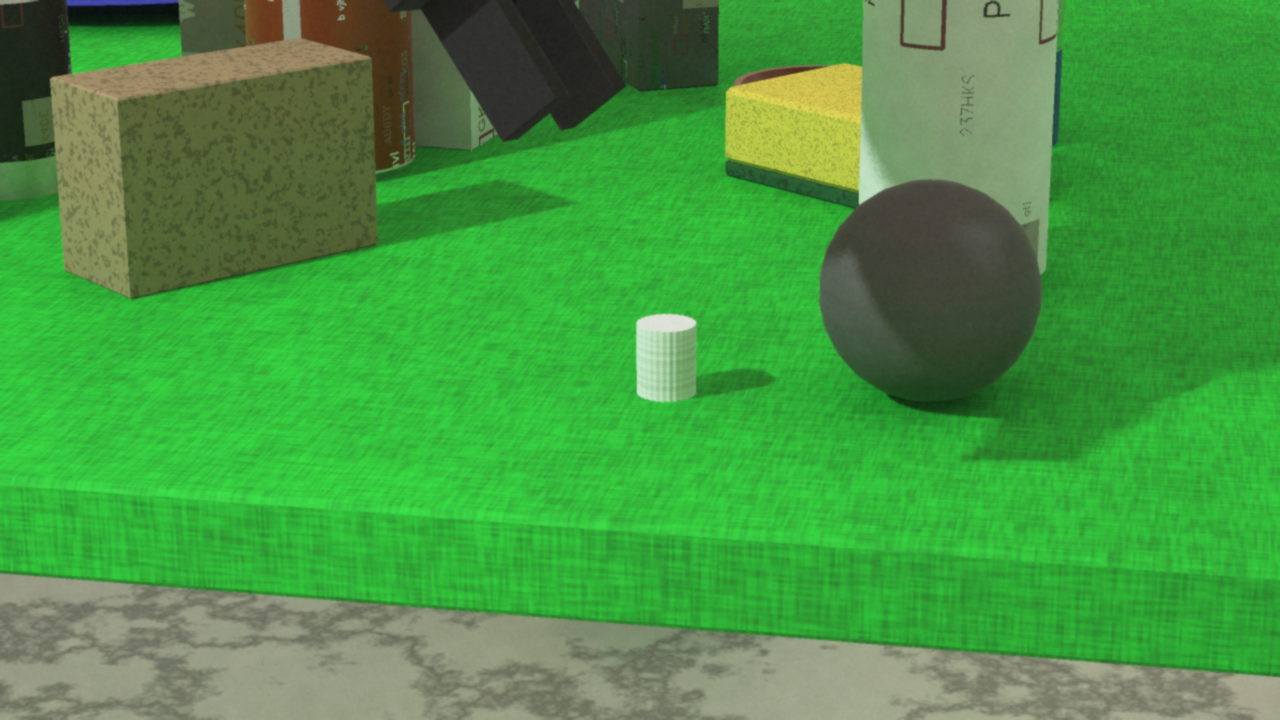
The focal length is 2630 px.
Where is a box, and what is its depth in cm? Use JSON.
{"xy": [214, 164], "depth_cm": 90.7}
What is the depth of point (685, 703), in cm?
248.1
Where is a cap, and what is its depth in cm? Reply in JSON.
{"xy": [666, 357], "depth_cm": 79.3}
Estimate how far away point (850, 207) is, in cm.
101.0
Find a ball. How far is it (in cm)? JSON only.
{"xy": [930, 290], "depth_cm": 75.8}
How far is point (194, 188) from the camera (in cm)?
90.4
